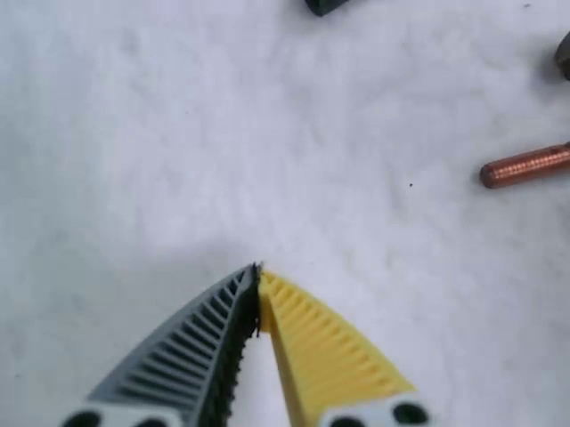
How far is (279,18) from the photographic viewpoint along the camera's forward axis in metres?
0.16

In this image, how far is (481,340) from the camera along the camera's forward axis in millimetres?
137

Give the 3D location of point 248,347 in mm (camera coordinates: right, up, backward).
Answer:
(-13, -46, -138)

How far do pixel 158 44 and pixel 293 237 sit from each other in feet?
0.30

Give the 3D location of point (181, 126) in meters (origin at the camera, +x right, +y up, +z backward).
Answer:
(-0.039, 0.032, -0.151)

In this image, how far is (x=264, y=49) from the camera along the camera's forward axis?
0.15m

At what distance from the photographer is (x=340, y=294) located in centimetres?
14.1

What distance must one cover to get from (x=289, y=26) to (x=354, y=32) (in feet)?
0.08

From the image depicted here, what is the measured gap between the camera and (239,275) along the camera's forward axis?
120 mm

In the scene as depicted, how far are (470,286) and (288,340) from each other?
0.250 feet

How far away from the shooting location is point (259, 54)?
0.15 meters

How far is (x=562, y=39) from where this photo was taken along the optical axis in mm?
151

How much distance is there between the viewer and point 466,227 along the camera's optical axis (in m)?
0.14

